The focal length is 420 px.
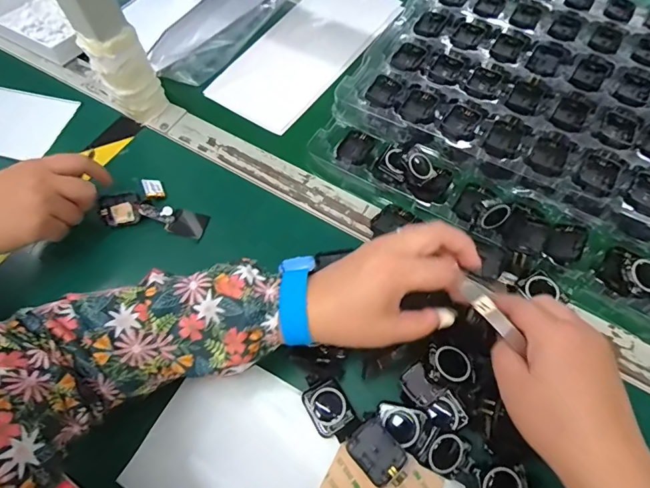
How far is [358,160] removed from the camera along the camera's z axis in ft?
1.465

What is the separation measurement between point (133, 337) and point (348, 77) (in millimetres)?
361

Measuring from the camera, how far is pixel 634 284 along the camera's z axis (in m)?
0.353

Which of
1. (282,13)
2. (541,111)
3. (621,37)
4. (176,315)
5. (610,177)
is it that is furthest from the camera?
(282,13)

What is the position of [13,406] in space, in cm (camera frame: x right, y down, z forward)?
(-17.5, 9.1, 23.3)

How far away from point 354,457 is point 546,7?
561 mm

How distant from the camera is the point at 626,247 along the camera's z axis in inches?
14.92

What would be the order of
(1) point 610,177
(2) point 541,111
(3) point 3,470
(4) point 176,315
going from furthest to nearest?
(2) point 541,111, (1) point 610,177, (4) point 176,315, (3) point 3,470

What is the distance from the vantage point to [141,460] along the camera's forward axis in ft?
1.088

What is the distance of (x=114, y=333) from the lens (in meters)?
0.283

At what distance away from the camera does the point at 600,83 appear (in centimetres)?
45.3

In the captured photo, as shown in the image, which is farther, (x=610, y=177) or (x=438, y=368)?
(x=610, y=177)

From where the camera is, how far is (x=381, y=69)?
1.584 ft

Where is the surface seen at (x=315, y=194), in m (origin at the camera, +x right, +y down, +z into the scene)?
(-0.010, -0.052, 0.443)

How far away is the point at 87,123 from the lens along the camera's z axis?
1.709ft

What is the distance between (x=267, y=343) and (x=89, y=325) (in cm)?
12.0

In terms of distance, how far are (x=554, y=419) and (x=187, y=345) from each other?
0.232 m

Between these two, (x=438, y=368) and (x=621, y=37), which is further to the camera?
(x=621, y=37)

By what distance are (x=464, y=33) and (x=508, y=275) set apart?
1.002ft

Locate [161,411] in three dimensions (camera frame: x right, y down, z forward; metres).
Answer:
(-0.136, 0.140, 0.347)

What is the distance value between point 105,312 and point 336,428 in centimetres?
19.3

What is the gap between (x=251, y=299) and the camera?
0.291 meters

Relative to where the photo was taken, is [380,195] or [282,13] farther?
[282,13]
